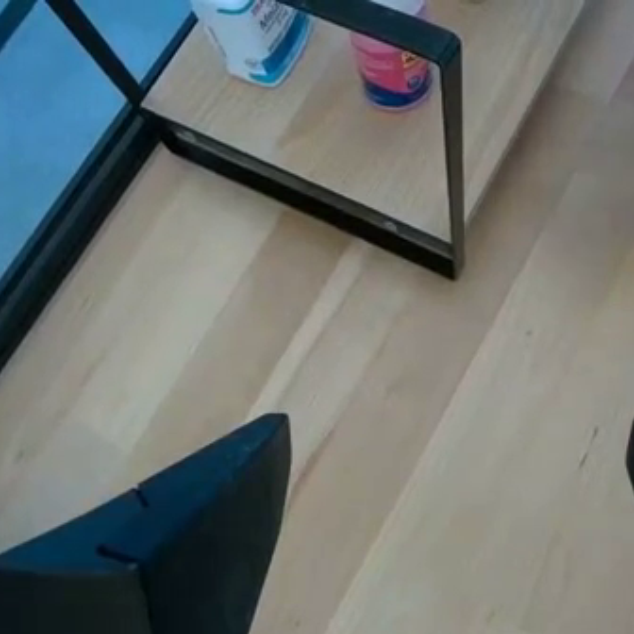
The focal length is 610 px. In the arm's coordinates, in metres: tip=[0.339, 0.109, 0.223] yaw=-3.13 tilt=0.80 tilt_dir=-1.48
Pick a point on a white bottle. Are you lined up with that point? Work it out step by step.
White bottle: pixel (265, 36)
Where the gripper would land if lowered vertically: (458, 570)
Error right in the picture ≈ -0.086 m
Error up in the picture ≈ 0.242 m
Picture right, in the arm's axes = (cos(yaw), sin(yaw)) = (cos(-3.13), sin(-3.13)) = (-1.000, -0.012)
Picture up, in the arm's axes = (-sin(yaw), cos(yaw)) = (0.012, -1.000)
Move = error right × picture right + error up × picture up = -0.086 × (-1.000, -0.012) + 0.242 × (0.012, -1.000) = (0.089, -0.241) m
New position = tip + move = (0.339, 0.109) + (0.089, -0.241) = (0.428, -0.132) m
Distance to move = √(0.089² + (-0.241)²) = 0.257 m
Lined up (within 0.02 m)? 0.257 ≥ 0.02, so no
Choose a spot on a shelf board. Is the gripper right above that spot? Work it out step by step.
Shelf board: pixel (365, 150)
Where the gripper would land if lowered vertically: (458, 570)
Error right in the picture ≈ -0.041 m
Error up in the picture ≈ 0.201 m
Picture right, in the arm's axes = (cos(yaw), sin(yaw)) = (cos(-3.13), sin(-3.13)) = (-1.000, -0.012)
Picture up, in the arm's axes = (-sin(yaw), cos(yaw)) = (0.012, -1.000)
Move = error right × picture right + error up × picture up = -0.041 × (-1.000, -0.012) + 0.201 × (0.012, -1.000) = (0.043, -0.201) m
New position = tip + move = (0.339, 0.109) + (0.043, -0.201) = (0.382, -0.092) m
Distance to move = √(0.043² + (-0.201)²) = 0.206 m
Lined up (within 0.02 m)? 0.206 ≥ 0.02, so no
